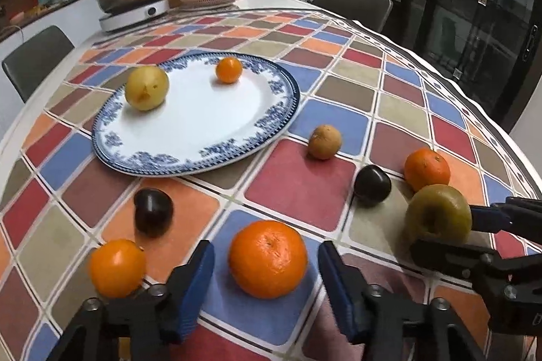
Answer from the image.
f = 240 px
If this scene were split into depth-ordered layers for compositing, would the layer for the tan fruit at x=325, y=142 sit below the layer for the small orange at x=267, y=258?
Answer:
Yes.
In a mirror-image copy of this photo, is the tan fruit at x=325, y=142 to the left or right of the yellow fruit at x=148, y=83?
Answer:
Left.
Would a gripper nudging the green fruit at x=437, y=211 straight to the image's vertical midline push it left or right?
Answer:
Left.
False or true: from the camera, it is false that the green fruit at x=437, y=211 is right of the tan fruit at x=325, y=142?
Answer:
False.
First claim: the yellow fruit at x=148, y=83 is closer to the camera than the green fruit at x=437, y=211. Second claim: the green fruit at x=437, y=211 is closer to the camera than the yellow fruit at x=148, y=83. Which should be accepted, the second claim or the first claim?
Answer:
The second claim.
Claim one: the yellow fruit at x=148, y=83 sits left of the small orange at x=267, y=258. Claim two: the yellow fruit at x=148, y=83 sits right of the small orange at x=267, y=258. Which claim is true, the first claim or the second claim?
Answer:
The first claim.
